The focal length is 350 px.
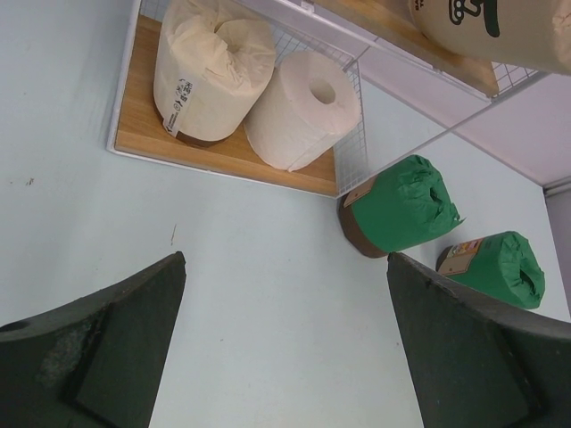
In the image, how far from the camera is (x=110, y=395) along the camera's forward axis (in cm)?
8.8

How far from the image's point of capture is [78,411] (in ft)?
0.246

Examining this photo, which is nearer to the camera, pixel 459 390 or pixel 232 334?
pixel 459 390

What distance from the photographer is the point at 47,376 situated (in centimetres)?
6.5

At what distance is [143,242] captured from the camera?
1.177 feet

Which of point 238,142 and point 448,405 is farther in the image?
point 238,142

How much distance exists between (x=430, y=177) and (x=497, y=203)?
43.4 cm

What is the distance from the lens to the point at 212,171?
424 millimetres

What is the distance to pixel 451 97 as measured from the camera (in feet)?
2.275

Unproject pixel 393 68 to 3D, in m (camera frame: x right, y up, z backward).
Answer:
(0.194, 0.276, -0.643)

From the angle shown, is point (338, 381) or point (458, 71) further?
point (338, 381)

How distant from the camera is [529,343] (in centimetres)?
6.2

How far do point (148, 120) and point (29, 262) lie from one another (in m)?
0.185

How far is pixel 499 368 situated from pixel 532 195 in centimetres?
96.7

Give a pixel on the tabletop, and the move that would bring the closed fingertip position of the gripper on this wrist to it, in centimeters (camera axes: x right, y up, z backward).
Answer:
(251, 304), offset (-4.1, -8.2, -24.8)

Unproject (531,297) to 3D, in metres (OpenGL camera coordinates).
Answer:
(0.343, -0.114, -0.487)

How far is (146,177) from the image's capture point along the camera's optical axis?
0.382 metres

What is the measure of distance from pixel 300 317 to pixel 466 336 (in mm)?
354
